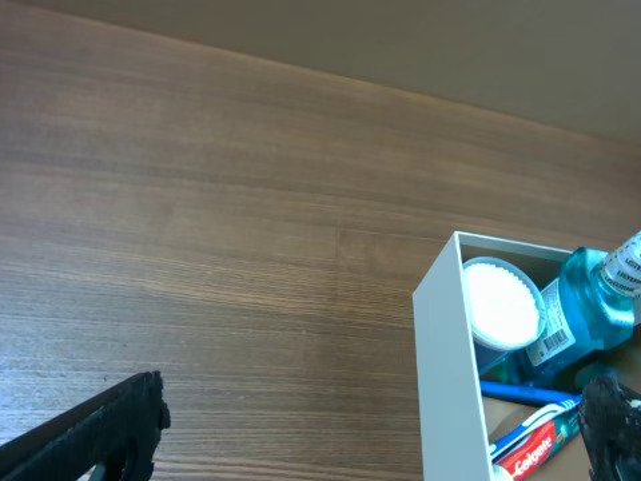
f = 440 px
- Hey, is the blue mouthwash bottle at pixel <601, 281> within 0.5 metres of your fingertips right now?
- Yes
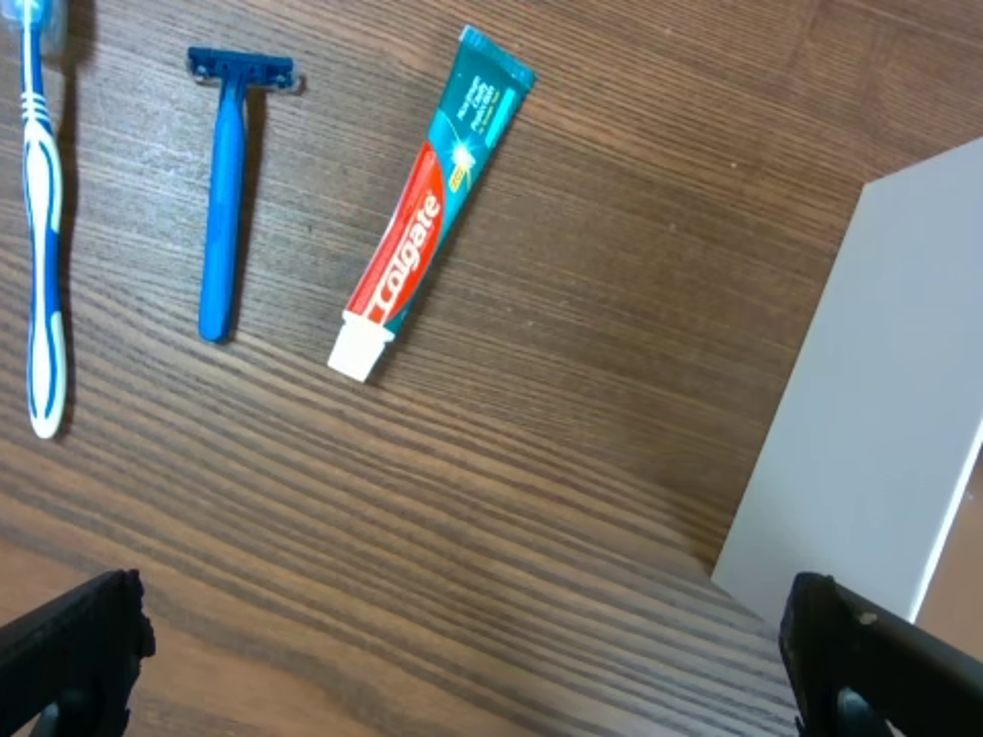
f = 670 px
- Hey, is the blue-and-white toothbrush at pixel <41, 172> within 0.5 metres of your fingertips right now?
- Yes
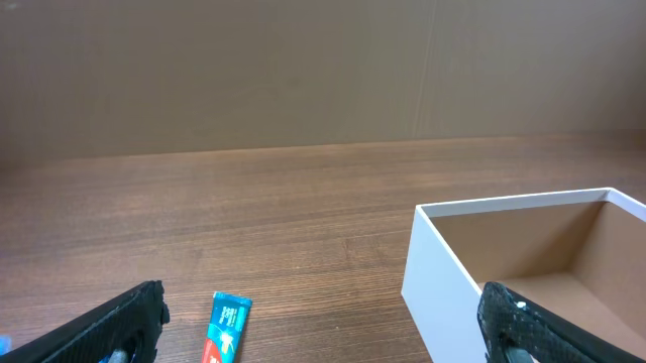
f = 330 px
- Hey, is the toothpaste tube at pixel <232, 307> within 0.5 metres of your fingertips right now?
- Yes
